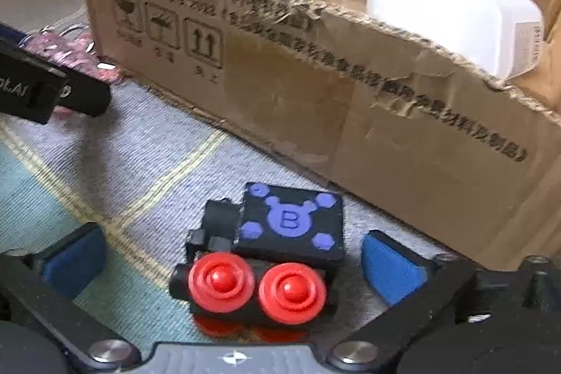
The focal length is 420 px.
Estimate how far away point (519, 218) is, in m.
0.116
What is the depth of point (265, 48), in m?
0.149
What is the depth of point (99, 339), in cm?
5.9
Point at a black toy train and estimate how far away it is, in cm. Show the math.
Pixel: (262, 264)
Opposite edges: (185, 253), (335, 273)
Span in the image = sqrt((335 - 185)^2 + (273 - 253)^2) = 151 px
Real span: about 4.8 cm
Distance from the camera = focal length * real span / span in the image = 420 * 4.8 / 151 = 13.4 cm
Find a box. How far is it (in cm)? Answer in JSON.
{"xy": [498, 175], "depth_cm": 11.4}
